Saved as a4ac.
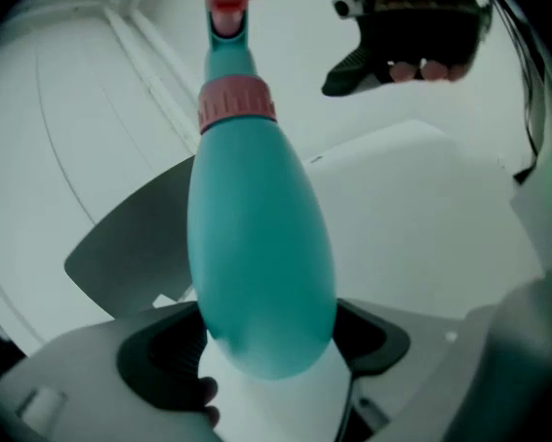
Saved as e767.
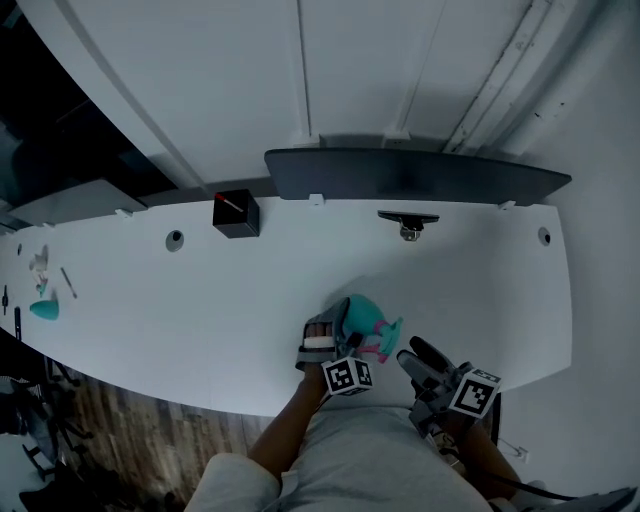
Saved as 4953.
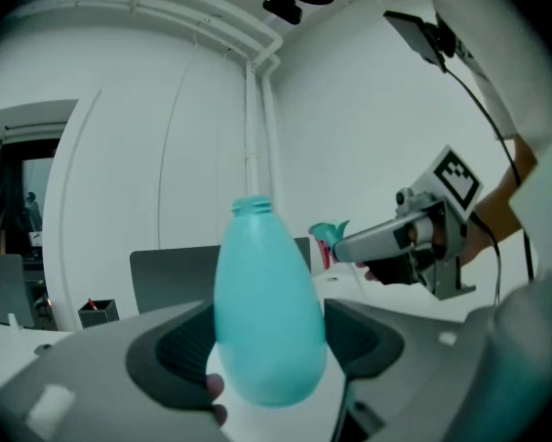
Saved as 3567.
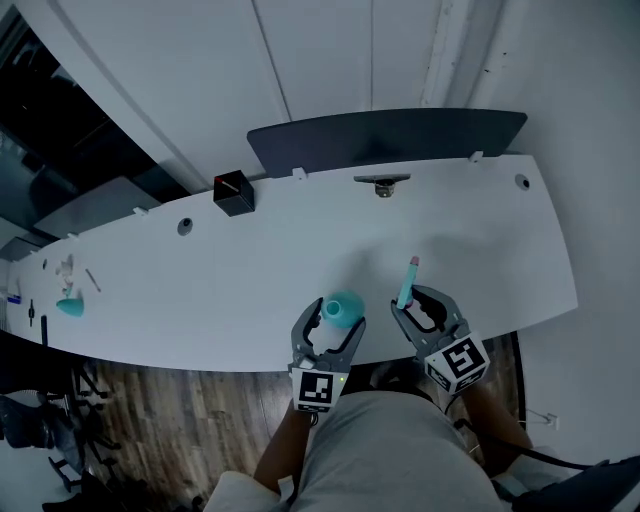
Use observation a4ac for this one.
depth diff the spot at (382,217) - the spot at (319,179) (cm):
-25
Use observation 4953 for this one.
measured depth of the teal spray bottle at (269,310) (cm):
8
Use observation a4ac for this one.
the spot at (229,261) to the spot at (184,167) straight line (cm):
37
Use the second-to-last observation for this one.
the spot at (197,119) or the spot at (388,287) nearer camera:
spot at (388,287)
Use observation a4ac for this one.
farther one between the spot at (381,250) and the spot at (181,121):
spot at (181,121)
